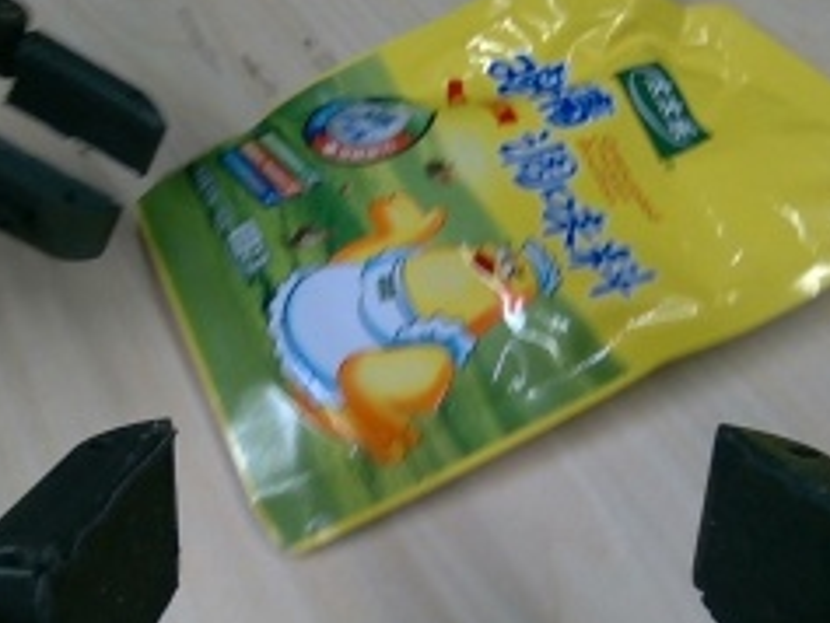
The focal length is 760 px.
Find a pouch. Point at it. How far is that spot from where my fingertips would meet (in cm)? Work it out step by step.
Where the fingertips would meet: pixel (423, 453), depth ≈ 11.2 cm
Pouch: pixel (534, 218), depth ≈ 21.1 cm
Ahead = object depth − fingertip depth = 21.1 − 11.2 = 9.9 cm
Right of the fingertips ≈ 3.9 cm
Down from the fingertips ≈ -5.9 cm
Total distance = √(ahead² + right² + down²) = √(9.9² + 3.9² + (-5.9)²) = 12.2 cm
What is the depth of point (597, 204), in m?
0.214
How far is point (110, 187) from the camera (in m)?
0.278
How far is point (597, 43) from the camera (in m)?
0.243
